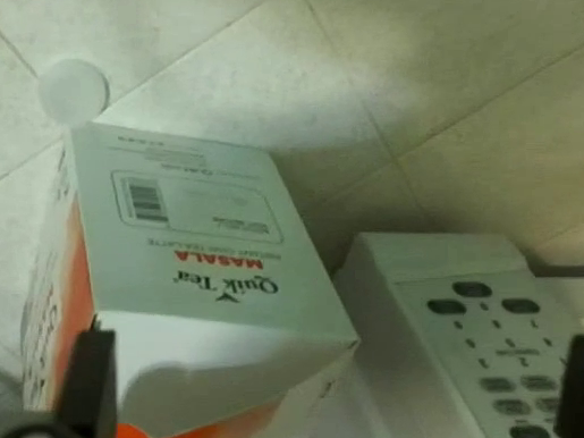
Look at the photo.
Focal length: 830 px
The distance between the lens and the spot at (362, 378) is 392 millimetres.
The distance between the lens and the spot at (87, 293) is 270 millimetres.
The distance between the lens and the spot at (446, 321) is 364 millimetres.
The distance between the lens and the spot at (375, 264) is 387 millimetres.
